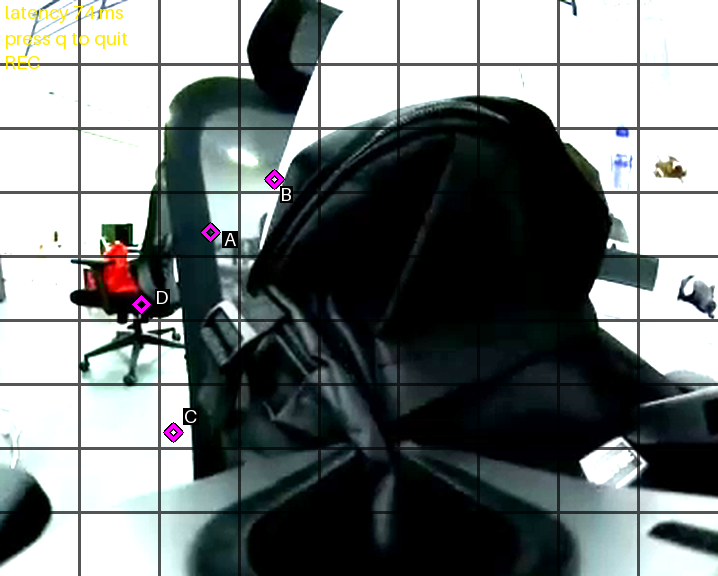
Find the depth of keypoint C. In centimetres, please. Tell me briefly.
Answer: It's about 100.8 centimeters away.
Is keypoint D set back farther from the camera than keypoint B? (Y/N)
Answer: Y.
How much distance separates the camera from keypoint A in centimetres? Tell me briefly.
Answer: 28.1 centimeters.
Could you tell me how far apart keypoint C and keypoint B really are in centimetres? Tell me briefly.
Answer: My estimate is 118.5 centimeters.
